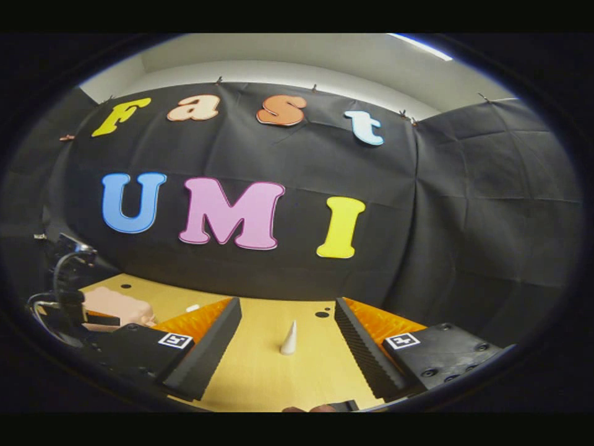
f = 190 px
The range from the camera to the spot at pixel column 288, row 315 is 62.9 centimeters.
Looking through the camera, the spot at pixel column 419, row 137 is about 73.9 centimeters away.
The nearer to the camera, of the spot at pixel column 218, row 172 and the spot at pixel column 335, row 291, is the spot at pixel column 218, row 172.
From the viewpoint of this photo, the spot at pixel column 211, row 209 is 62.9 centimeters away.
